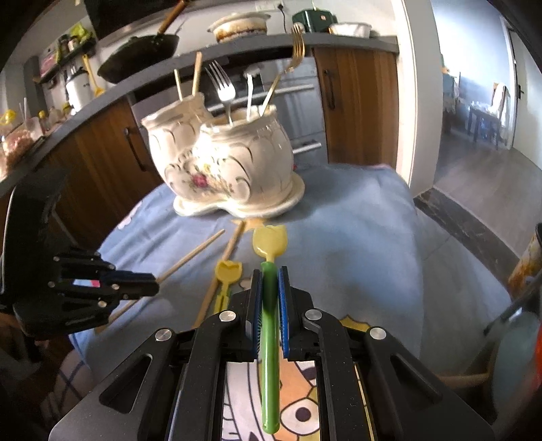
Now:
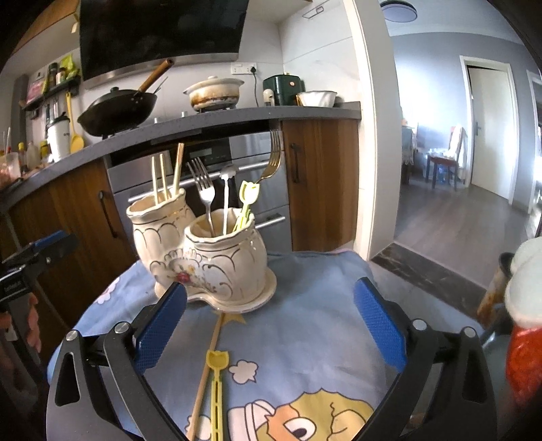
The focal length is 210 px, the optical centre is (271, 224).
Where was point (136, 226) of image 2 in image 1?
[150, 131]
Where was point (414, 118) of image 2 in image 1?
[456, 68]
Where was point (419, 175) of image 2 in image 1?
[461, 127]
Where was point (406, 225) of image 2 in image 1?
[446, 172]
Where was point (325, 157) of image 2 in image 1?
[361, 86]
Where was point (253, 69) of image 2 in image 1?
[280, 5]
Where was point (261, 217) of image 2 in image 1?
[296, 143]
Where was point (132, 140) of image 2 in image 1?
[155, 74]
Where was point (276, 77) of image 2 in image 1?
[305, 12]
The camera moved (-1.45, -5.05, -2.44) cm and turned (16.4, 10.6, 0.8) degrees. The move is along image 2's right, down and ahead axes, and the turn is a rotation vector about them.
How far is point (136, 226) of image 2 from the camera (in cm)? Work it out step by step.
Same point in image 1: (150, 131)
Lens distortion: too large to triangulate
Depth by eye ≈ 21.2 cm
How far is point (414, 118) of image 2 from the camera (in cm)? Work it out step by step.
Same point in image 1: (456, 68)
Lens distortion: too large to triangulate
Depth by eye ≈ 234.8 cm
